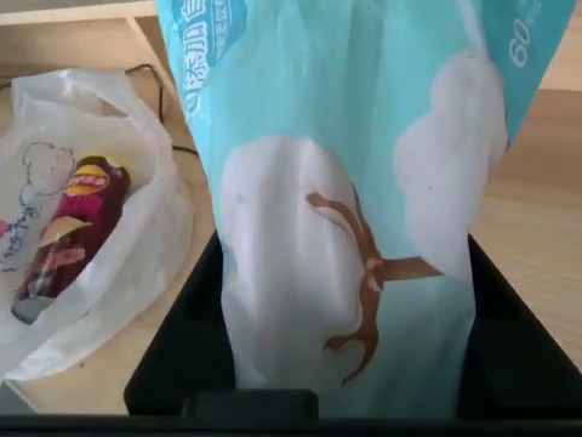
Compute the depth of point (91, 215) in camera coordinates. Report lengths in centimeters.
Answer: 45.5 cm
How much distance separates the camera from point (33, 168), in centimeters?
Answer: 50.4 cm
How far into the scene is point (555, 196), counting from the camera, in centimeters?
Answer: 34.6 cm
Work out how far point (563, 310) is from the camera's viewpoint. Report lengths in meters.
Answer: 0.282 m
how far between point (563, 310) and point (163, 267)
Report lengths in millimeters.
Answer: 353 mm
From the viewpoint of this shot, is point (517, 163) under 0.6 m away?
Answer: Yes
